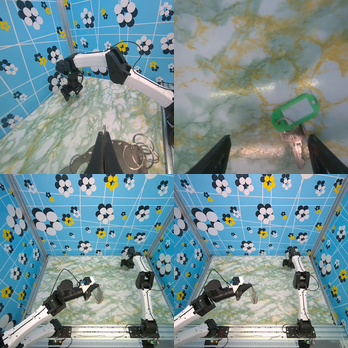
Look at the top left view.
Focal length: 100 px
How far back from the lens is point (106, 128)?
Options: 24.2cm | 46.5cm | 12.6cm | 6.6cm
46.5cm
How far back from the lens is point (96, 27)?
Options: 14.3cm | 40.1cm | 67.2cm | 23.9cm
67.2cm
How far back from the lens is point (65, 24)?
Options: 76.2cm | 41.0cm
76.2cm
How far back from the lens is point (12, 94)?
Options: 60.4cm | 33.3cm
60.4cm
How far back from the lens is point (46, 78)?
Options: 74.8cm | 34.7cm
74.8cm
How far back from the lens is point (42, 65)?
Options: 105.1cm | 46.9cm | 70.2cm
70.2cm
